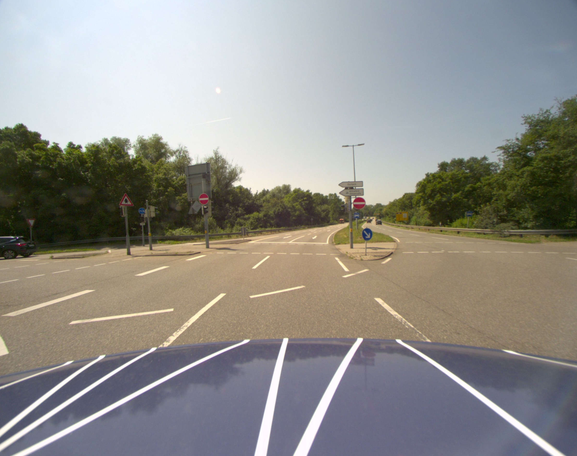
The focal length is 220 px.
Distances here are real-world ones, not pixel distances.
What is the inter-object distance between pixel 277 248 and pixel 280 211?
3674 centimetres

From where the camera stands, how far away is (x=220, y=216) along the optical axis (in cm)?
4276

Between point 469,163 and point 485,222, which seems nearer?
point 485,222

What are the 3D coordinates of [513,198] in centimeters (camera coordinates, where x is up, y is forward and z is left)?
(262, 1969, -1992)

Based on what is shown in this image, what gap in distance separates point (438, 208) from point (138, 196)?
4365 centimetres

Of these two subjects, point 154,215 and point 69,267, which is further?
point 154,215

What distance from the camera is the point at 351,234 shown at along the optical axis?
2545 cm

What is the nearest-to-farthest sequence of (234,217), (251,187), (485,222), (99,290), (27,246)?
(99,290) < (27,246) < (485,222) < (234,217) < (251,187)

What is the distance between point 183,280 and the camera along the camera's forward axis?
673cm

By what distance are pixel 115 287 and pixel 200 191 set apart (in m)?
9.83

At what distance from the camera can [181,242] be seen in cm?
2322

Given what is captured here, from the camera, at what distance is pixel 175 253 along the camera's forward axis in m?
13.8

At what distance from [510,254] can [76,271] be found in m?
19.5

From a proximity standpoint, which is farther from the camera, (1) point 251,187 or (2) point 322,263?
(1) point 251,187

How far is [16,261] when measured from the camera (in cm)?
1351

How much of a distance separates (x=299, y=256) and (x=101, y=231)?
24749 millimetres

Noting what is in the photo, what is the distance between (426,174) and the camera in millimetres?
34903

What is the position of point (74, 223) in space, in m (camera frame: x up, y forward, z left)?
(0.52, 23.64, 23.34)

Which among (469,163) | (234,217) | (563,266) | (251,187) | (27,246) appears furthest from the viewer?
(469,163)

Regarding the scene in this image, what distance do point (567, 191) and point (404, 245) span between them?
485 inches

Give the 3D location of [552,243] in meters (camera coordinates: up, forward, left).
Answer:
(-1.08, 15.60, -18.51)

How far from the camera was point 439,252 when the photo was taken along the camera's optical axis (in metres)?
11.7

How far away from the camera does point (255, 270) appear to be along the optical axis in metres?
8.20
